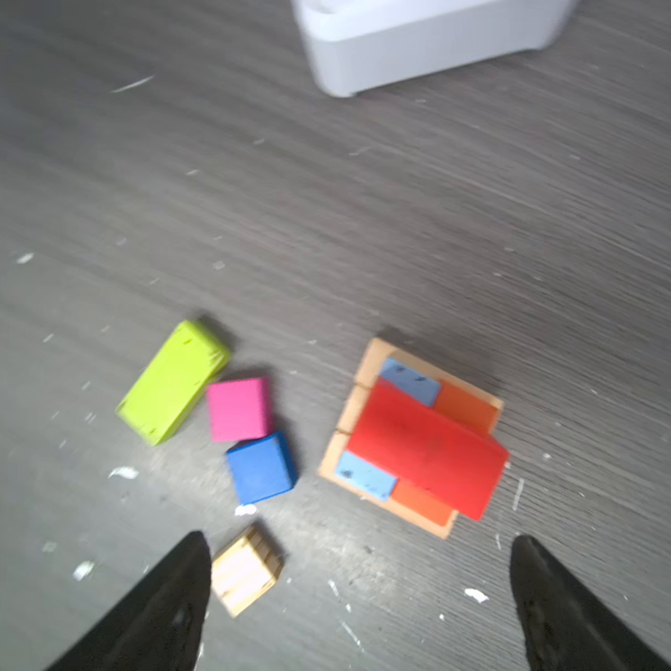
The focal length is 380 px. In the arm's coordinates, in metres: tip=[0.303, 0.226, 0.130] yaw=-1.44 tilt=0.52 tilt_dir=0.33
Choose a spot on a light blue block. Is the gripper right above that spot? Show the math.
Light blue block: at (396, 369)
Going straight down, the gripper lands at: (377, 476)
Error right in the image ≈ 0.007 m
Error up in the image ≈ 0.038 m
Image right, in the arm's axes = (cos(yaw), sin(yaw)) = (cos(-1.44), sin(-1.44)) = (0.130, -0.991)
Image up, in the arm's axes = (-sin(yaw), cos(yaw)) = (0.991, 0.130)
Move = error right * image right + error up * image up = 0.007 * (0.130, -0.991) + 0.038 * (0.991, 0.130) = (0.039, -0.002) m
Goal = tip + move = (0.303, 0.226) + (0.039, -0.002) = (0.342, 0.224) m
Length of the move = sqrt(0.039^2 + (-0.002)^2) = 0.039 m
Lined up (within 0.02 m)? 0.039 >= 0.02, so no
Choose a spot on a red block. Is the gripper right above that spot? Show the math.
Red block: at (436, 455)
Going straight down, the gripper lands at: (377, 476)
Error right in the image ≈ 0.024 m
Error up in the image ≈ 0.008 m
Image right, in the arm's axes = (cos(yaw), sin(yaw)) = (cos(-1.44), sin(-1.44)) = (0.130, -0.991)
Image up, in the arm's axes = (-sin(yaw), cos(yaw)) = (0.991, 0.130)
Move = error right * image right + error up * image up = 0.024 * (0.130, -0.991) + 0.008 * (0.991, 0.130) = (0.011, -0.023) m
Goal = tip + move = (0.303, 0.226) + (0.011, -0.023) = (0.314, 0.203) m
Length of the move = sqrt(0.011^2 + (-0.023)^2) = 0.025 m
Lined up (within 0.02 m)? 0.025 >= 0.02, so no
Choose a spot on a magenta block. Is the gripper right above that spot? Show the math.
Magenta block: at (239, 409)
Going straight down, the gripper lands at: (377, 476)
Error right in the image ≈ -0.076 m
Error up in the image ≈ 0.019 m
Image right, in the arm's axes = (cos(yaw), sin(yaw)) = (cos(-1.44), sin(-1.44)) = (0.130, -0.991)
Image up, in the arm's axes = (-sin(yaw), cos(yaw)) = (0.991, 0.130)
Move = error right * image right + error up * image up = -0.076 * (0.130, -0.991) + 0.019 * (0.991, 0.130) = (0.009, 0.078) m
Goal = tip + move = (0.303, 0.226) + (0.009, 0.078) = (0.312, 0.304) m
Length of the move = sqrt(0.009^2 + 0.078^2) = 0.079 m
Lined up (within 0.02 m)? 0.079 >= 0.02, so no
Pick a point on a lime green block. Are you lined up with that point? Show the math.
Lime green block: at (161, 399)
Going straight down, the gripper lands at: (377, 476)
Error right in the image ≈ -0.120 m
Error up in the image ≈ 0.024 m
Image right, in the arm's axes = (cos(yaw), sin(yaw)) = (cos(-1.44), sin(-1.44)) = (0.130, -0.991)
Image up, in the arm's axes = (-sin(yaw), cos(yaw)) = (0.991, 0.130)
Move = error right * image right + error up * image up = -0.120 * (0.130, -0.991) + 0.024 * (0.991, 0.130) = (0.008, 0.122) m
Goal = tip + move = (0.303, 0.226) + (0.008, 0.122) = (0.311, 0.348) m
Length of the move = sqrt(0.008^2 + 0.122^2) = 0.122 m
Lined up (within 0.02 m)? 0.122 >= 0.02, so no
